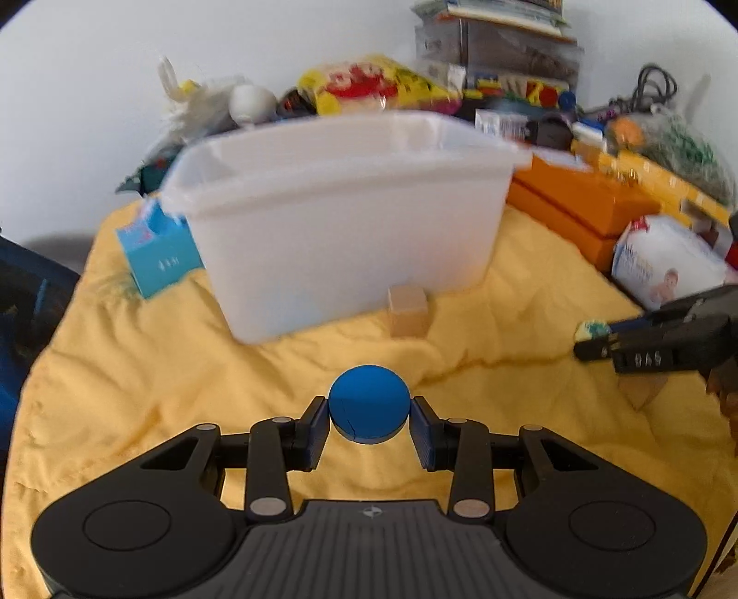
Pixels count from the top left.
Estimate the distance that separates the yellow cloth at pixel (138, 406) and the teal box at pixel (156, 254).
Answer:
~170 millimetres.
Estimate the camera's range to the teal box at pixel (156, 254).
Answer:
~302 millimetres.
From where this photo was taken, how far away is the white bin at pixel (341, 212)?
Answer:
~208 millimetres.
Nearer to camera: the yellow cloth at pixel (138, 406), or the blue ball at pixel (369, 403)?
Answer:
The blue ball.
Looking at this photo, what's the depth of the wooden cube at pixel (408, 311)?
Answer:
~255 millimetres.
